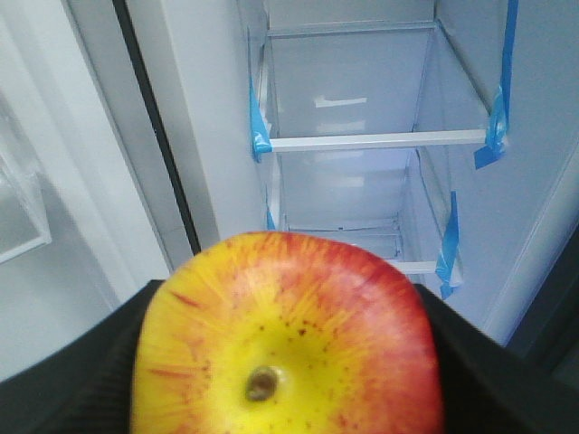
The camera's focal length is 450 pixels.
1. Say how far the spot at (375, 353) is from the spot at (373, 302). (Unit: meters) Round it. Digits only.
0.01
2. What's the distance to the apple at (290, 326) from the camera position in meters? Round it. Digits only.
0.08
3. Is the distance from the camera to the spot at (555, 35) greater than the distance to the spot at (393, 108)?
No.
